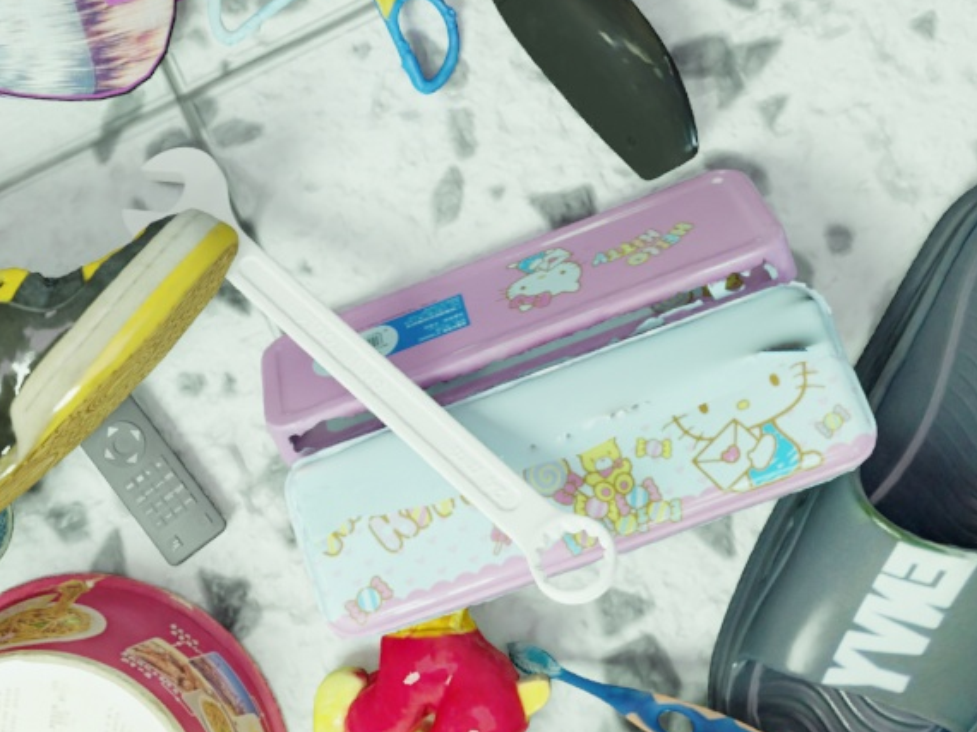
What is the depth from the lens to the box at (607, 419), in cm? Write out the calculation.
Edge pixels: (286, 512), (832, 314)
True size across the line of sight ~ 22.1 cm
Size in pixels = sqrt((832 - 286)**2 + (512 - 314)**2) = 581 px
Focal length ~ 1570 px
Depth = focal length * true size / size in pixels = 1570 * 22.1 / 581 = 59.7 cm
